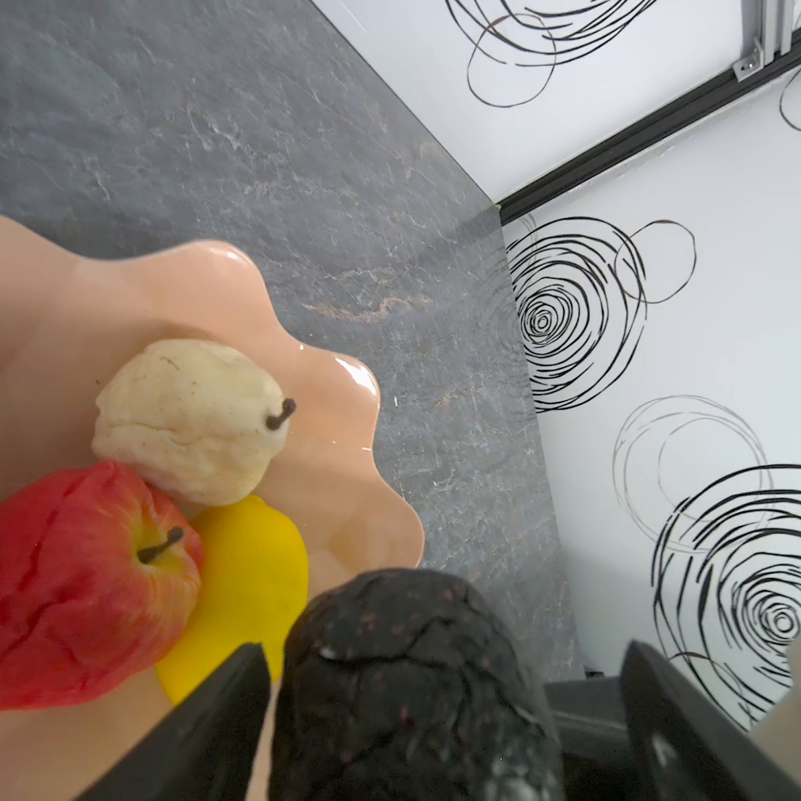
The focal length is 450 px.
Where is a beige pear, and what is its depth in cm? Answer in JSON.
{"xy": [189, 418], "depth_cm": 16.3}
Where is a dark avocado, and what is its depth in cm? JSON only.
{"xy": [406, 685], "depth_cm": 7.0}
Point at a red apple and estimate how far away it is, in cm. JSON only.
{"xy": [39, 589], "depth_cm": 12.2}
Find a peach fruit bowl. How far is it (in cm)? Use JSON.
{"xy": [19, 292], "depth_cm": 15.6}
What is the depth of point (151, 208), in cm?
25.8
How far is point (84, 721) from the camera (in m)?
0.169
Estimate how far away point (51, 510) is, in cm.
13.4
